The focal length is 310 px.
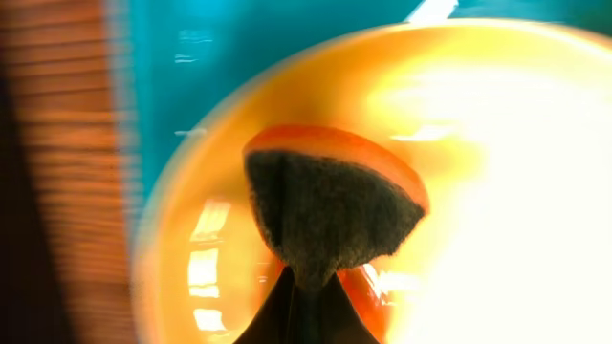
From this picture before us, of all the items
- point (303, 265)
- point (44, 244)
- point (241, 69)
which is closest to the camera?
point (303, 265)

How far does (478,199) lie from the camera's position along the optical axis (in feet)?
0.349

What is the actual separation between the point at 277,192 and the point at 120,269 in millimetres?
87

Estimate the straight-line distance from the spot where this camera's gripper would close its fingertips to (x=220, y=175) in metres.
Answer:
0.047

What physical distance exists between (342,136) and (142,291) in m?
0.107

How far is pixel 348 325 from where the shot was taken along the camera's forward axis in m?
0.060

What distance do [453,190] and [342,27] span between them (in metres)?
0.065

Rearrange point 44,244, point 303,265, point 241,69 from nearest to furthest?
point 303,265 → point 241,69 → point 44,244

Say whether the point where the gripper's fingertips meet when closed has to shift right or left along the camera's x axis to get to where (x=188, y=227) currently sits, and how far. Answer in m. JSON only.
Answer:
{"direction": "left", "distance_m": 0.044}

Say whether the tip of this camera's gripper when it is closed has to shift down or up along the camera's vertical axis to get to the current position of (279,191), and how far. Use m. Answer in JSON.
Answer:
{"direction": "up", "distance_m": 0.028}

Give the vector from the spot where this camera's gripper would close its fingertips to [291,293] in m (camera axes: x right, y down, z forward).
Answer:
(-0.003, -0.005, -0.021)

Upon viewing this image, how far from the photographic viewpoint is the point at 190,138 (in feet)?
0.360

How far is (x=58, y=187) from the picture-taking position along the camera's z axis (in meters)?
0.119

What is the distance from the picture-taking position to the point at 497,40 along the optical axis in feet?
0.305

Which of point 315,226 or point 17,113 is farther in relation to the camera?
point 17,113

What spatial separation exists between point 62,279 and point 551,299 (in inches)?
7.71

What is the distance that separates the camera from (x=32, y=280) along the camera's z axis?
0.132 metres

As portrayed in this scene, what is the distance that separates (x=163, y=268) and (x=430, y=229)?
0.103 m

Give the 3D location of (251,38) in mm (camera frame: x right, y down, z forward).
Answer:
(-18, -43, 100)

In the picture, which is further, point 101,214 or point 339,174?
point 101,214

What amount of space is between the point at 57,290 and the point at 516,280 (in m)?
0.186

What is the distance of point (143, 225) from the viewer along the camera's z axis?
0.401ft

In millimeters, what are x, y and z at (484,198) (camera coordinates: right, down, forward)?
(61, 9, 106)

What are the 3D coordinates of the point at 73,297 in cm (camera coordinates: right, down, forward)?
(-10.1, 5.4, 13.3)

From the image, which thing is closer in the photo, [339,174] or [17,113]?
[339,174]

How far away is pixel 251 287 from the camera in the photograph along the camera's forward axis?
0.400 ft

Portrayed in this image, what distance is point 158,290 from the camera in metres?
0.126
